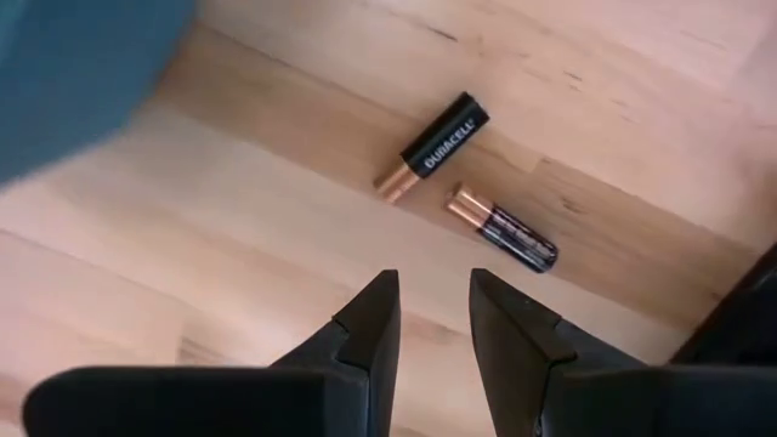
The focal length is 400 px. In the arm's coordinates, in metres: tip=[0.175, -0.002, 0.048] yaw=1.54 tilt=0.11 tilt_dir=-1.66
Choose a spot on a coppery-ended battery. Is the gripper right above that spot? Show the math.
Coppery-ended battery: pixel (459, 121)
Spot straight below the gripper: (434, 220)
Offset right in the image ~ 0.007 m
Offset up in the image ~ 0.041 m
Image right, in the arm's axes = (cos(yaw), sin(yaw)) = (cos(1.54), sin(1.54)) = (0.031, 1.000)
Image up, in the arm's axes = (-sin(yaw), cos(yaw)) = (-1.000, 0.031)
Move = offset right * image right + offset up * image up = 0.007 * (0.031, 1.000) + 0.041 * (-1.000, 0.031) = (-0.041, 0.008) m
Target = tip + move = (0.175, -0.002) + (-0.041, 0.008) = (0.134, 0.006) m
Distance to move = sqrt((-0.041)**2 + 0.008**2) = 0.042 m
Lined up (within 0.02 m)? 0.042 >= 0.02, so no
